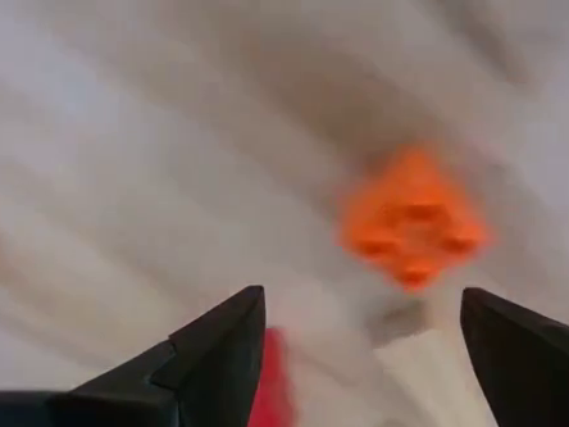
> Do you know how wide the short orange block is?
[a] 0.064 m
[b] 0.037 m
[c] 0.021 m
b
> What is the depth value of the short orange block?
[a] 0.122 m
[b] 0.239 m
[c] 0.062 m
a
